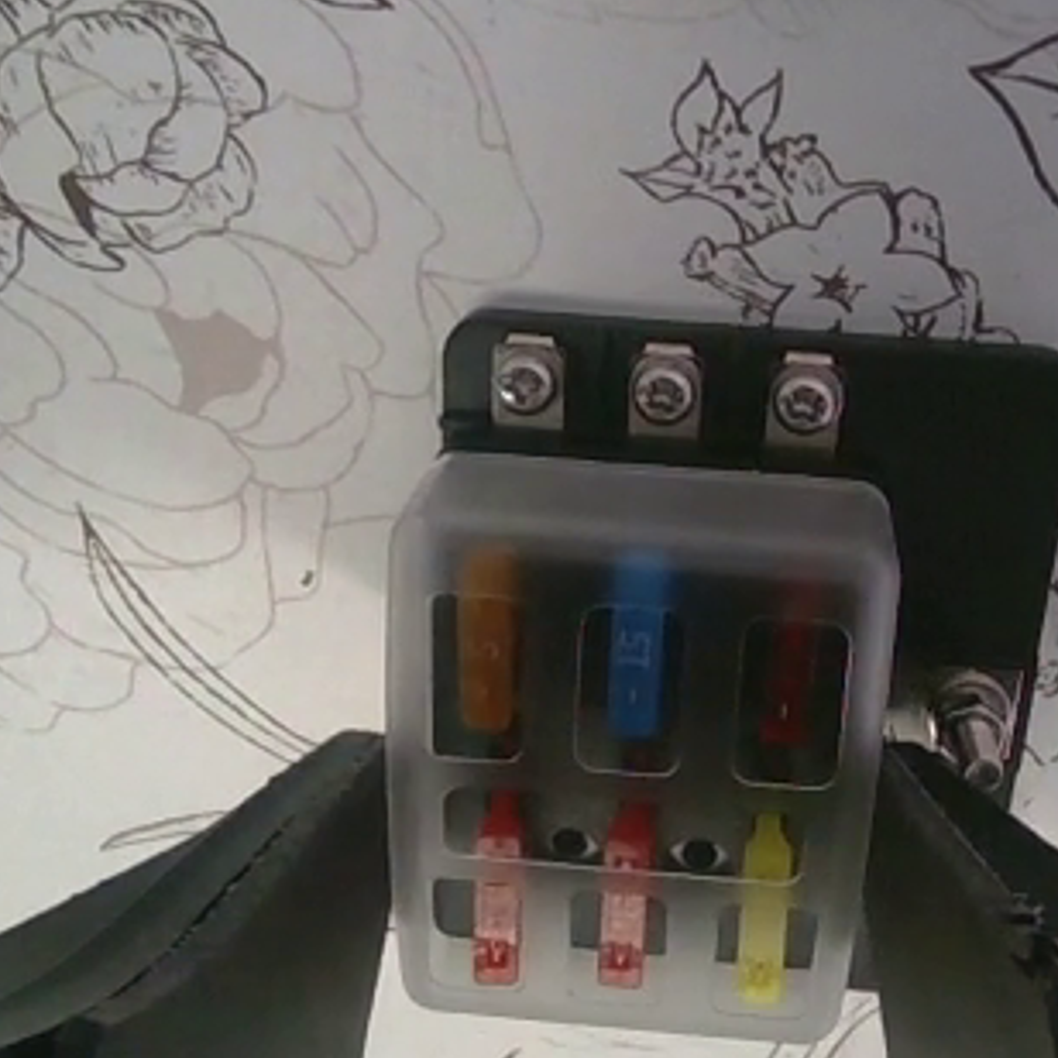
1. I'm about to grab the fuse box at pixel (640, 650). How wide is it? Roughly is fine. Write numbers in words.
Forty-nine millimetres.
